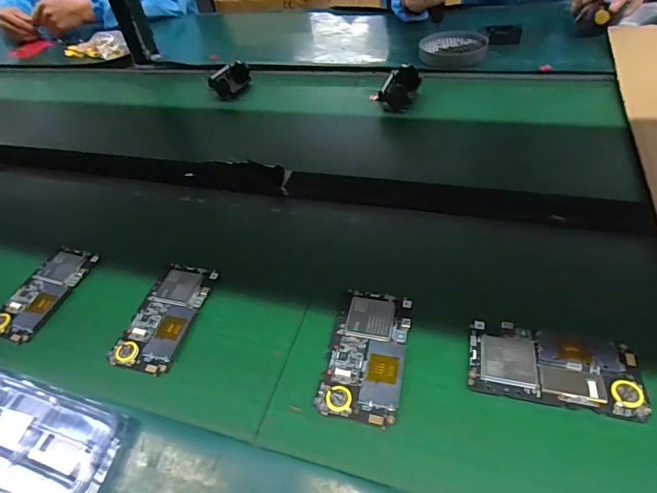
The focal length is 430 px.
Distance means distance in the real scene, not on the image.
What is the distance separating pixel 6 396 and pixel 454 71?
752 mm

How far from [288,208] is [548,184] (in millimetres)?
372

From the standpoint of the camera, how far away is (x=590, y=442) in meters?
0.31

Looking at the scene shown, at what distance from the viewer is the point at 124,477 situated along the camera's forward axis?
0.32 metres

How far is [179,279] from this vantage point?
17.98 inches

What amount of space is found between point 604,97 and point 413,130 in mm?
269

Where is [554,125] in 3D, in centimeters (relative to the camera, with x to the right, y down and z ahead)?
(32.2, -17.3, 62.3)

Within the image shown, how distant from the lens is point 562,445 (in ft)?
1.03

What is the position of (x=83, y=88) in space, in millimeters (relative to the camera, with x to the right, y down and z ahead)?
(-614, -394, 1038)

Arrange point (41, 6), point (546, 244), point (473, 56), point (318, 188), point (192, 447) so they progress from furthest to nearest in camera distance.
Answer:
1. point (41, 6)
2. point (473, 56)
3. point (318, 188)
4. point (546, 244)
5. point (192, 447)

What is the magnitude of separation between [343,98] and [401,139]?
13.1 centimetres

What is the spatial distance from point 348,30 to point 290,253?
2.151ft

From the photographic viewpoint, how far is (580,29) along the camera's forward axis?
0.79 metres

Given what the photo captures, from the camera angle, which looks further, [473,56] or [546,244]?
[473,56]

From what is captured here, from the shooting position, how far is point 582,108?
62.8 centimetres

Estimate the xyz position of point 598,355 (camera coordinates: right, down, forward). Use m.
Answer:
(0.217, 0.088, 0.353)

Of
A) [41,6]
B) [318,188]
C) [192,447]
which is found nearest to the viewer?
[192,447]

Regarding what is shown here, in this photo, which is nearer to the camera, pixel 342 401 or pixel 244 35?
pixel 342 401

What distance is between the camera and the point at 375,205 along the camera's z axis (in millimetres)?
540

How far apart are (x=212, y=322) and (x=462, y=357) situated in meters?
0.23

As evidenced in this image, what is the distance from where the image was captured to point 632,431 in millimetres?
315

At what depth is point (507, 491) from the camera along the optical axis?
0.980 feet
